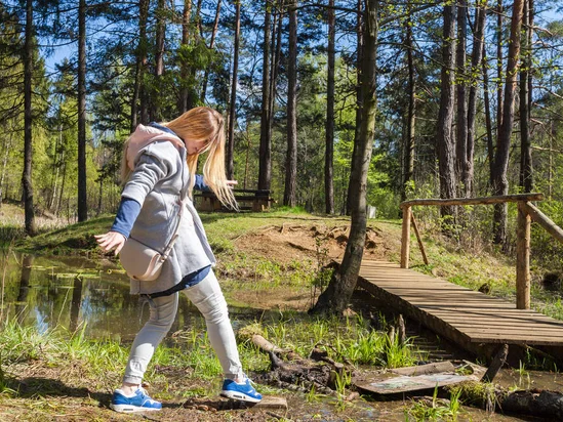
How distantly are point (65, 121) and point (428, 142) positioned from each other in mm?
17774

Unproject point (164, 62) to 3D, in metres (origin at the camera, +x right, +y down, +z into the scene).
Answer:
(-4.11, -5.21, 20.29)

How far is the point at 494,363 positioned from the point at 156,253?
2.62 m

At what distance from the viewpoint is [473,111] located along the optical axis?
65.6 ft

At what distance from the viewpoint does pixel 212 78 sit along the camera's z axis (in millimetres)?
30947

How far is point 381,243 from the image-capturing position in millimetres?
13908

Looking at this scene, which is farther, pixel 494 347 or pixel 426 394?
pixel 494 347

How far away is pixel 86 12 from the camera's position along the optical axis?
20.6m

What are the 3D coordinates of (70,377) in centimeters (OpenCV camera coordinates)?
(-138, 109, 377)

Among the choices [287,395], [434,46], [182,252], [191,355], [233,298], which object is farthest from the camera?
[434,46]

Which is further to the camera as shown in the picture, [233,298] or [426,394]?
[233,298]

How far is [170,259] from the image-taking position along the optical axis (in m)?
3.22

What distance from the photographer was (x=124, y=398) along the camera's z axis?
127 inches

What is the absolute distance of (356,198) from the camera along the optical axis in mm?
7185

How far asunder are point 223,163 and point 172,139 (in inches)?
17.2

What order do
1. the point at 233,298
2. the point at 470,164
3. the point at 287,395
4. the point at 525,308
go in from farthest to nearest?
the point at 470,164 → the point at 233,298 → the point at 525,308 → the point at 287,395

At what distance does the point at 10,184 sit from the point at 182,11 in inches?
1111

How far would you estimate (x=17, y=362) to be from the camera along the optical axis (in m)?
3.97

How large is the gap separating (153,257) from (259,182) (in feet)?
62.7

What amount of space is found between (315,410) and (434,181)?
12770mm

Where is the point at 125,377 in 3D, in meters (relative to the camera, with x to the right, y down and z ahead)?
(-0.88, 0.94, 3.27)

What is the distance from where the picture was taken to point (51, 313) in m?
7.24

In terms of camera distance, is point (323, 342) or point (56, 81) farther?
point (56, 81)
